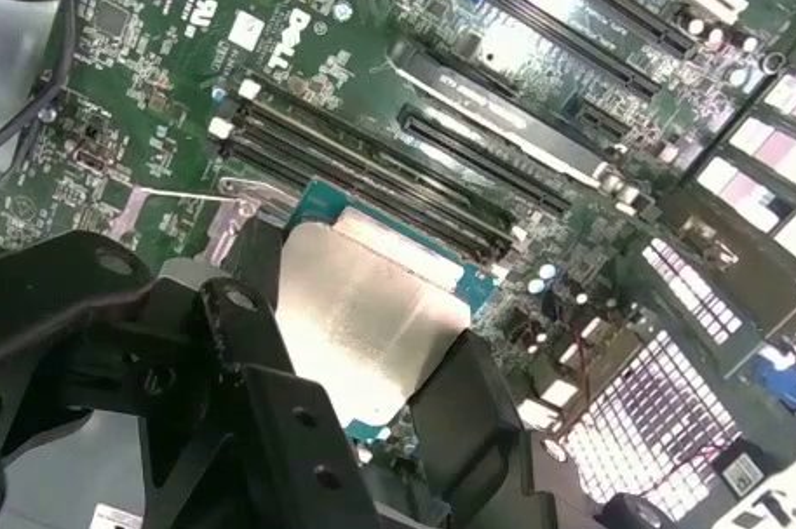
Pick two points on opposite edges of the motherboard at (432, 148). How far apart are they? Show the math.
Actual size ~ 31.3 cm
Edges: (33, 148), (702, 148)
Size in the image = 702 - 33 = 669 px
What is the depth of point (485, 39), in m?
0.294
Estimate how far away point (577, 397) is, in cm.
36.3
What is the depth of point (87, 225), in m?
0.344
